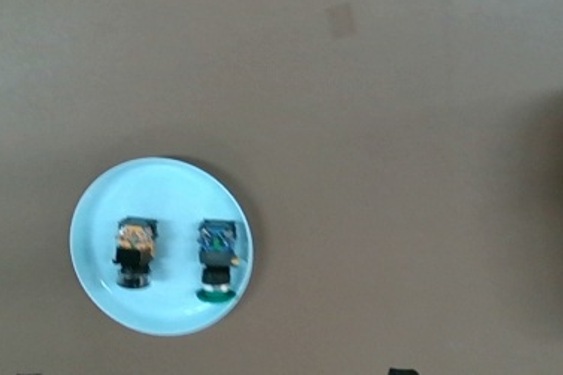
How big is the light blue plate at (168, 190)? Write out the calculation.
Actual size: about 18.6 cm
Edge pixels: (95, 180), (227, 312)
Size in the image = sqrt((227 - 95)^2 + (312 - 180)^2) = 187 px
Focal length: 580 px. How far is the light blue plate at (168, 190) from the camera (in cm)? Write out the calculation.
Distance = focal length * actual size / size in the image = 580 * 18.6 / 187 = 57.7 cm
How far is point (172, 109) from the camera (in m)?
0.569
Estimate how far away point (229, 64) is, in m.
0.556
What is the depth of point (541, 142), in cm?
54.3
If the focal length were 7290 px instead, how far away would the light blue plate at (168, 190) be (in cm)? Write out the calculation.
Distance = focal length * actual size / size in the image = 7290 * 18.6 / 187 = 725.1 cm
